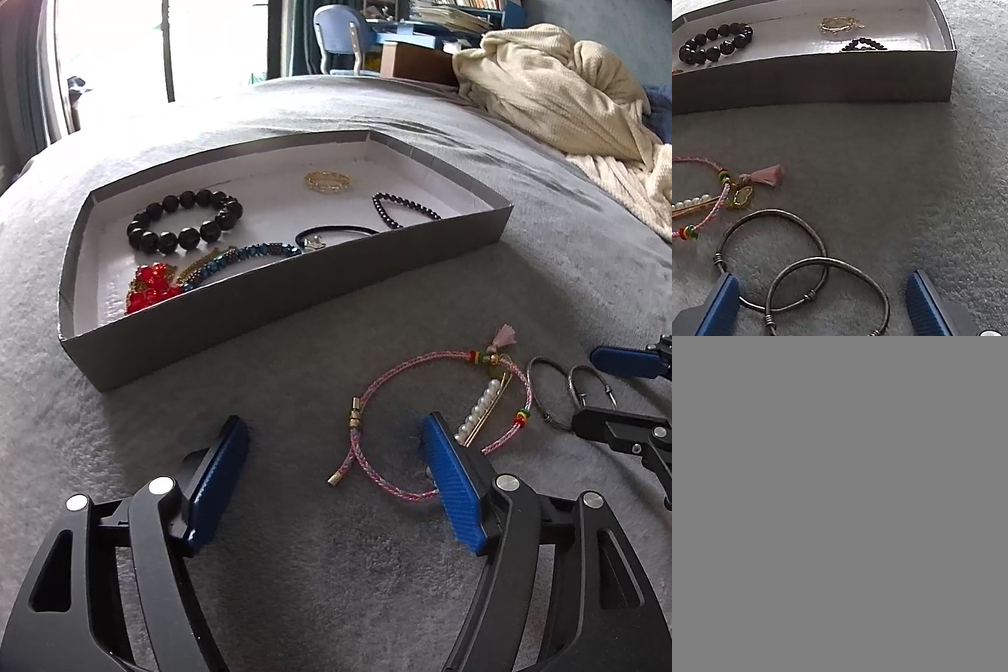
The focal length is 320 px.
(1) What depth would a depth sensor at the camera report for the grey box tray at (782, 90)?
Solution: 19.5 cm
(2) How much deeper does the point at (896, 101) sit in the image than the point at (920, 307)?
Solution: 9.6 cm
(3) Do you think the point at (838, 156) or the point at (691, 317) is closer to the camera?
Solution: the point at (691, 317)
(4) Can you tell if the point at (795, 165) is closer to the camera than the point at (982, 204)?
Solution: nope
(5) Find the depth of the point at (866, 73).
Solution: 17.9 cm
(6) Tell me the distance between the grey box tray at (782, 90) and the point at (866, 73).
Solution: 5.4 cm
